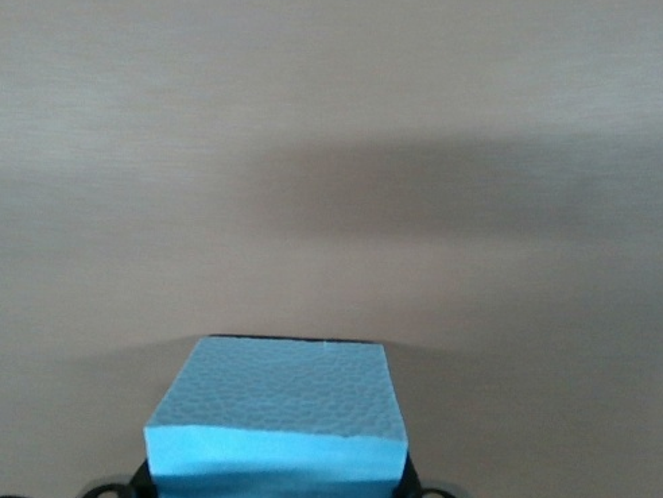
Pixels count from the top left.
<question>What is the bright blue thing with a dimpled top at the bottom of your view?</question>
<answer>It looks like a foam-like block with black parts beside it, though it may be a pad on your gripper.</answer>
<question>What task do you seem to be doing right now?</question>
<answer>No clear task can be made out, as there's little in view besides a plain greyish surface and something at the bottom edge.</answer>
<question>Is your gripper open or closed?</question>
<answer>It's hard to tell from this view, since the fingers can't be seen clearly enough to show whether there's a gap between them.</answer>
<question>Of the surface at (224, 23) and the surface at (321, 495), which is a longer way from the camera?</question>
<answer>The surface at (224, 23).</answer>
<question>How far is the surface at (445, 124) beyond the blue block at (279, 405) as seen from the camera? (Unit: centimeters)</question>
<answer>3.0 centimeters.</answer>
